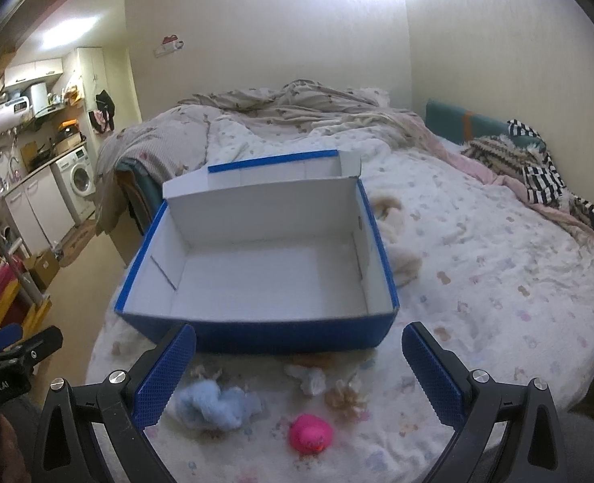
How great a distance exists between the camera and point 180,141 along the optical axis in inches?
30.11

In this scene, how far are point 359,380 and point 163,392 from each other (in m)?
0.233

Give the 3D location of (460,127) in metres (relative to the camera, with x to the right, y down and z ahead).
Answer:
(0.908, -0.650, 1.059)

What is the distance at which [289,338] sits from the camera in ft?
0.858

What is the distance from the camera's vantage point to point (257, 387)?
27.7 centimetres

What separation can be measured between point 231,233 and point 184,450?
0.373 meters

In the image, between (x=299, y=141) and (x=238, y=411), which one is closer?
(x=238, y=411)

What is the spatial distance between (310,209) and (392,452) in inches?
14.99

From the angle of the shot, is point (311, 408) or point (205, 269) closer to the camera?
point (311, 408)

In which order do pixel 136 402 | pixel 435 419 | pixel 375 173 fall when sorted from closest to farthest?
pixel 136 402 → pixel 435 419 → pixel 375 173

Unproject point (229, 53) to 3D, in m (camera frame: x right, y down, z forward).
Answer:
(-0.477, -1.339, 1.336)

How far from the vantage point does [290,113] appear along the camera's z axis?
54.95 inches

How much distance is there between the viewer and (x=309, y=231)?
0.453m

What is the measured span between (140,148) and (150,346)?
56.8 centimetres

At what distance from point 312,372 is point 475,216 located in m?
0.563

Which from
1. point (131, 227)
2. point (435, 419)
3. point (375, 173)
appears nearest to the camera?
point (435, 419)

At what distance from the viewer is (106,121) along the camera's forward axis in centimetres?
225.6

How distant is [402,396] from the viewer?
24.1cm

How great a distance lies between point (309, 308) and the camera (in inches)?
14.26

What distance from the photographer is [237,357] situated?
0.314 m

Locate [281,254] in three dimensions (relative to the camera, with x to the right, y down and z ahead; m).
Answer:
(-0.027, 0.022, 0.443)

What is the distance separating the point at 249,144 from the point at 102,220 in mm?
739

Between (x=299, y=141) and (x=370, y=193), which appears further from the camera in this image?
(x=299, y=141)
